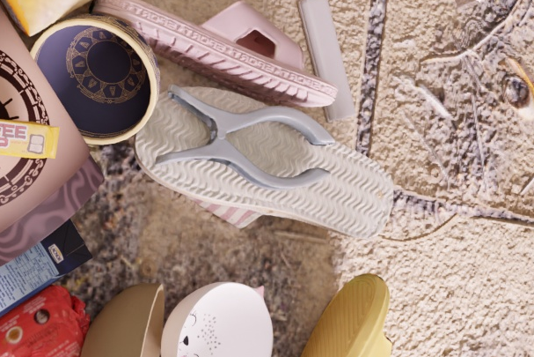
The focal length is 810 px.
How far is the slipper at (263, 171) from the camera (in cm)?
77.1
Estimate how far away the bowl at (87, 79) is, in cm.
70.2
